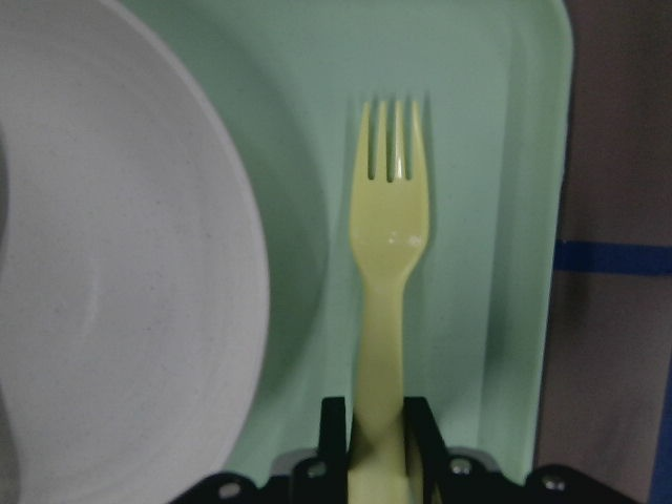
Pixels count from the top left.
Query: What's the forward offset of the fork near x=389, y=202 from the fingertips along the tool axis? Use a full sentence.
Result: Projected onto the approach axis, the distance from the fingertips to the fork near x=389, y=202 comes to 0.006 meters.
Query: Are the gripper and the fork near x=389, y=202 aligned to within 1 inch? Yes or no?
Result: No.
